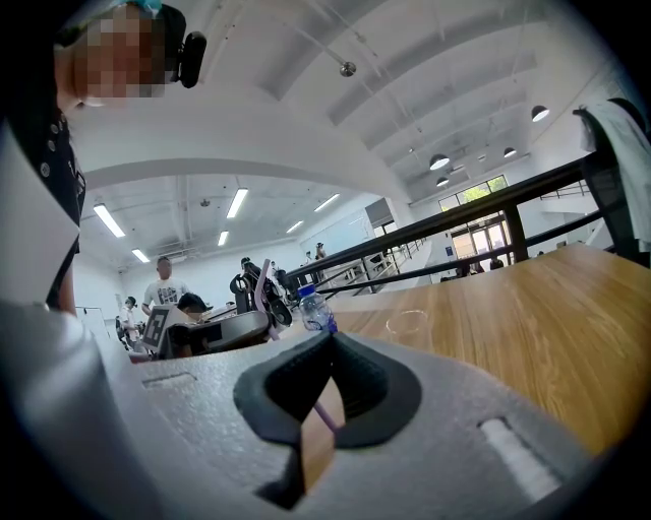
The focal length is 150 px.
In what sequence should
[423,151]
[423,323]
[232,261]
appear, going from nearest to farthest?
[423,323], [423,151], [232,261]

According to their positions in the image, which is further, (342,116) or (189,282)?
(189,282)

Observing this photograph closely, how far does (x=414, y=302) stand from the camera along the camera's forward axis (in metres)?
0.491

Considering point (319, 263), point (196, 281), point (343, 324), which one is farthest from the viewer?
point (196, 281)

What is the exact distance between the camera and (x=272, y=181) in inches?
158.21

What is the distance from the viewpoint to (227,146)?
4.041 feet

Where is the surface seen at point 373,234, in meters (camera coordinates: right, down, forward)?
(1.572, -0.764, 5.003)

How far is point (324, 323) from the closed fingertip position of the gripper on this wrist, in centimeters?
22.7

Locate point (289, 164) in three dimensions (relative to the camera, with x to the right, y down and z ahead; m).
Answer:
(-0.473, -1.176, 1.749)

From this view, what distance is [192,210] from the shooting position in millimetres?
3615

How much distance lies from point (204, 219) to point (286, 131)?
4363 mm

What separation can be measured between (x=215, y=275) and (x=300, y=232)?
3.802 metres

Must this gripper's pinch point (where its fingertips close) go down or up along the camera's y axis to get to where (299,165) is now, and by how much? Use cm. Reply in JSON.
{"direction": "up", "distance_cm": 128.2}

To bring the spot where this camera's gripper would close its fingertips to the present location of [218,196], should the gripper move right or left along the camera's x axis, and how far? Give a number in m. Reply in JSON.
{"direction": "left", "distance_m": 3.048}

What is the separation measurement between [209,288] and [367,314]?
630.5cm

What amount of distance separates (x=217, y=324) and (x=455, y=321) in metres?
0.471

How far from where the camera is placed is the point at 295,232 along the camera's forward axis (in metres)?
6.355

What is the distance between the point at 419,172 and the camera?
5.031m

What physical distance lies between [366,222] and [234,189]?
4225 mm

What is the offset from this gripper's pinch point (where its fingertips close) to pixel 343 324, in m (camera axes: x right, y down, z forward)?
(0.071, 0.212, 0.464)

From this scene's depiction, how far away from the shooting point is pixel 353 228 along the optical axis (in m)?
5.273

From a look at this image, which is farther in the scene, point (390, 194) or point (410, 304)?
point (390, 194)

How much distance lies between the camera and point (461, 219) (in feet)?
1.662

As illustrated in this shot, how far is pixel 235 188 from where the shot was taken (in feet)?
12.105

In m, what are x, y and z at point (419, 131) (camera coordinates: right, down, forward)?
(2.580, -3.497, 3.191)

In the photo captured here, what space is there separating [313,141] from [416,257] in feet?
13.609

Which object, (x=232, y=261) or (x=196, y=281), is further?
(x=232, y=261)
